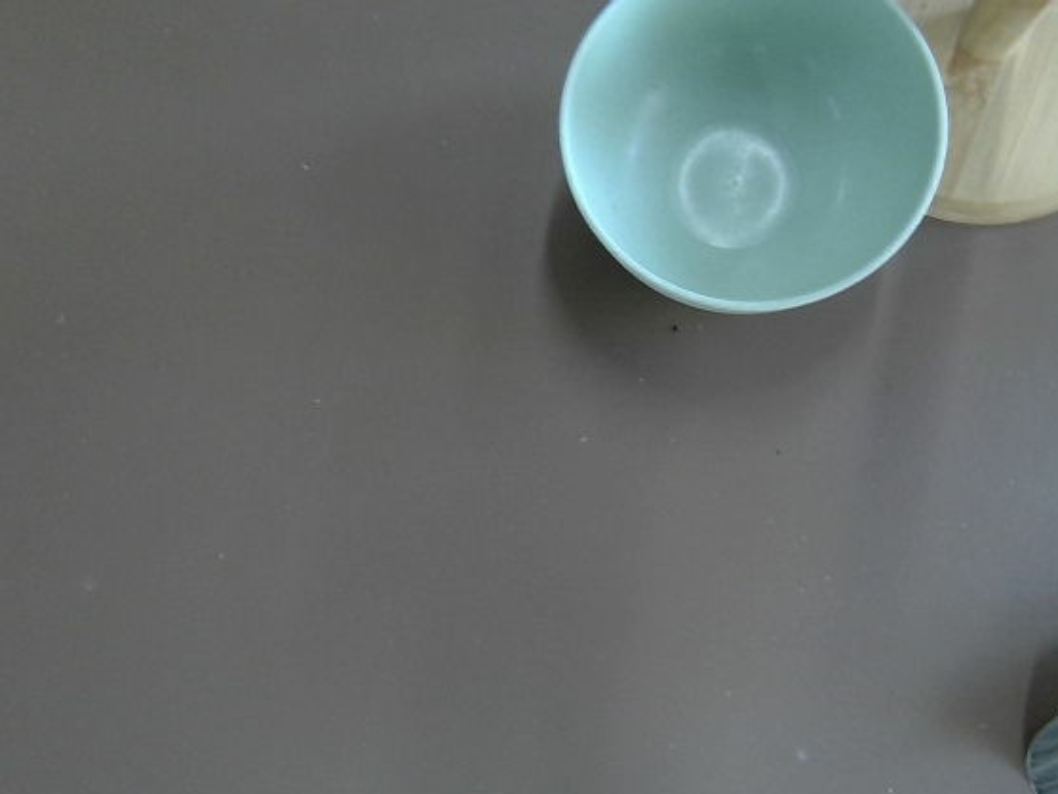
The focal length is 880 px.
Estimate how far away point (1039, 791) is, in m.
0.333
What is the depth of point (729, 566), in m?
0.350
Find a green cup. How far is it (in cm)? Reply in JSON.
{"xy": [754, 143], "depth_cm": 35.8}
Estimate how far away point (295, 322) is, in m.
0.363
